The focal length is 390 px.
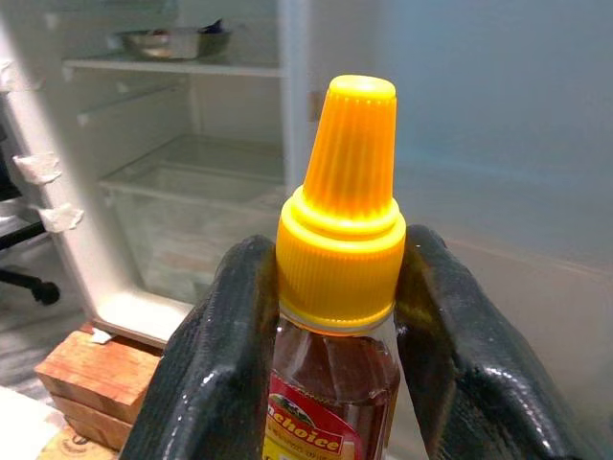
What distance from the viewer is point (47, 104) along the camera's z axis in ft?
1.715

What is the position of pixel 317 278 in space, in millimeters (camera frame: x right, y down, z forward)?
(2, 11, 76)

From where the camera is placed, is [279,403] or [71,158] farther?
[71,158]

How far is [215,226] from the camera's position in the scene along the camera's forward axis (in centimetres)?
57.3

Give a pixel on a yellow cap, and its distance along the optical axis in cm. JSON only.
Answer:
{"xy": [343, 206], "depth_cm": 7.2}

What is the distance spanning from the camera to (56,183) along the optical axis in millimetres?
554

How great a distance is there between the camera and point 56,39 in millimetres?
519

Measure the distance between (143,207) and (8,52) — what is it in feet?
0.826

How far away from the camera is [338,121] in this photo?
67 millimetres

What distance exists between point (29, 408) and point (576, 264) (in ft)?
3.307

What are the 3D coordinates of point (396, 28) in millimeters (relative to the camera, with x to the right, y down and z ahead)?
(51, -112, 221)

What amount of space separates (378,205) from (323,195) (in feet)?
0.035

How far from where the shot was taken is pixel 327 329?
0.082m

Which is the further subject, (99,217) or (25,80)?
(99,217)

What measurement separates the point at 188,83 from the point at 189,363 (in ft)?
2.626

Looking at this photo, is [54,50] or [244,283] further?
[54,50]

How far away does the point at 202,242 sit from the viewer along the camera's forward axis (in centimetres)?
60.4

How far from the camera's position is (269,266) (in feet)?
0.260
